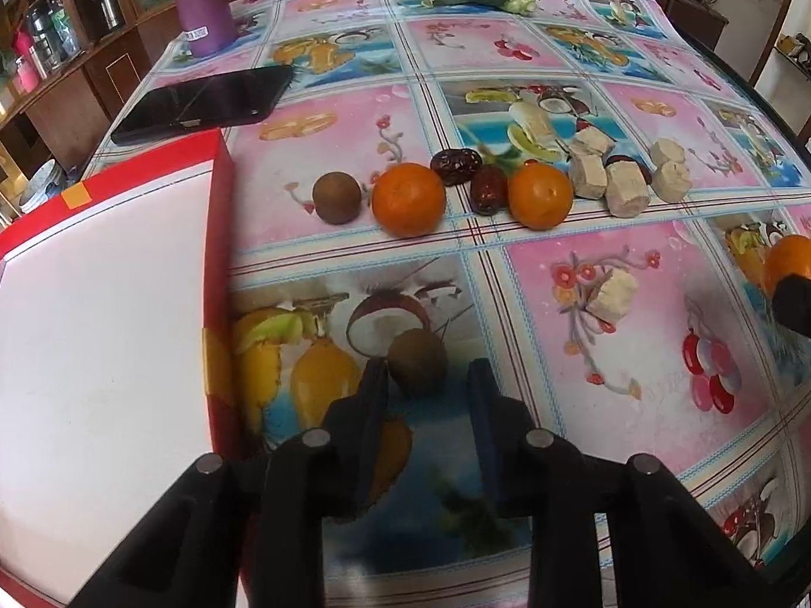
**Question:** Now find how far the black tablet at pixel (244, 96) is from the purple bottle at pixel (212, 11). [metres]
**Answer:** That's roughly 0.196 meters.

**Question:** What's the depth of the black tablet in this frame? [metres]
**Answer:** The depth is 0.220 meters.

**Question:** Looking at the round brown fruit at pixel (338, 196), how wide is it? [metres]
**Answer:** The round brown fruit at pixel (338, 196): about 0.022 meters.

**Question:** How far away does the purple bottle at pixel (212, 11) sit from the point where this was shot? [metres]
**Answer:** Its depth is about 0.265 meters.

